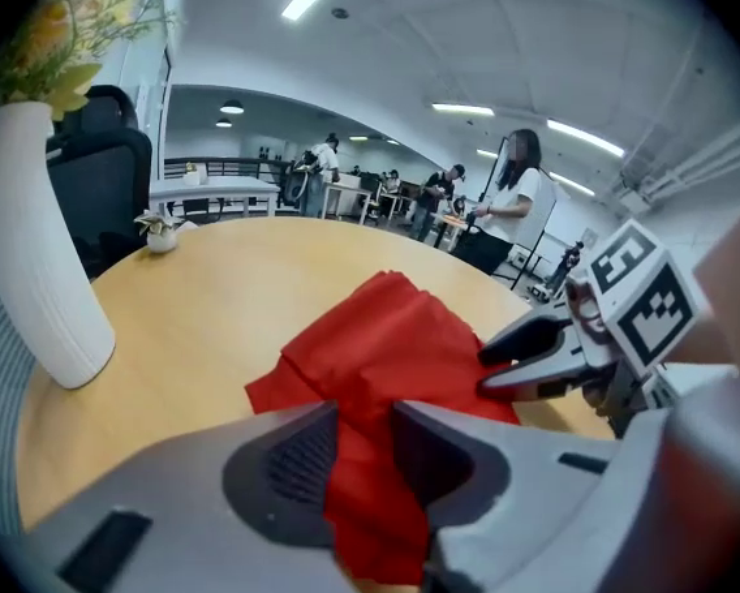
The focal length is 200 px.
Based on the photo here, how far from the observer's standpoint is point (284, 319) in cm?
22.4

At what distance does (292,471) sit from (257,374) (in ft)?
0.378

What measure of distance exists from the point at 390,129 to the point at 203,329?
526.5 centimetres

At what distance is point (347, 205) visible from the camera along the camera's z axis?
4.111m

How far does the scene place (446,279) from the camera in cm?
47.3

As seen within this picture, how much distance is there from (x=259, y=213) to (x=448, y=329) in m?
3.964

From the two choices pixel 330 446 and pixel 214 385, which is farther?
pixel 214 385

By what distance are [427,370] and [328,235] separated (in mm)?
492

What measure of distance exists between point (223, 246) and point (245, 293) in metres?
0.196

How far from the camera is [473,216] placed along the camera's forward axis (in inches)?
66.21

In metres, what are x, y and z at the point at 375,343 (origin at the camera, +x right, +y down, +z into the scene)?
(0.004, 0.035, 0.142)

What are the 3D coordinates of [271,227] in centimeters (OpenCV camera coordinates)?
(-27.7, -19.8, 50.9)

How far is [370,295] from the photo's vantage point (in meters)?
0.176

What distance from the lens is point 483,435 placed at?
0.061 m

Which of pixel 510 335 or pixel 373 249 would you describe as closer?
pixel 510 335

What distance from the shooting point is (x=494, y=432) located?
0.062m

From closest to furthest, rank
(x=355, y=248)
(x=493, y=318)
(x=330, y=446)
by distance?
(x=330, y=446) < (x=493, y=318) < (x=355, y=248)

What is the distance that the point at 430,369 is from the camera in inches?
5.88

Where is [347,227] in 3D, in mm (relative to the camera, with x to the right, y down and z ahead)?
(-80, -244, 672)

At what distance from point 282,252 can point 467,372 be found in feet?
1.269

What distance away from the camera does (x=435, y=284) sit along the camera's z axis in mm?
425

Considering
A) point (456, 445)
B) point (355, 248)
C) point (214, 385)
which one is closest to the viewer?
point (456, 445)
